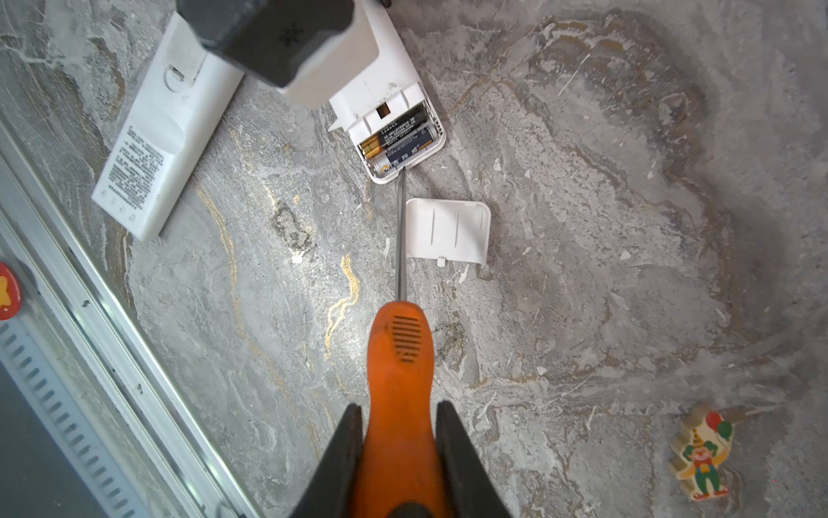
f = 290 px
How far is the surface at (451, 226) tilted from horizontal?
4 degrees

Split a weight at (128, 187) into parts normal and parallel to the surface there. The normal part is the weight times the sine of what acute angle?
81 degrees

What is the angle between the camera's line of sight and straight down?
9 degrees

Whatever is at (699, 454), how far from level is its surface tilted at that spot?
1 degree

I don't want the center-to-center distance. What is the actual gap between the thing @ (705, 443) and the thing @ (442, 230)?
15.6 cm

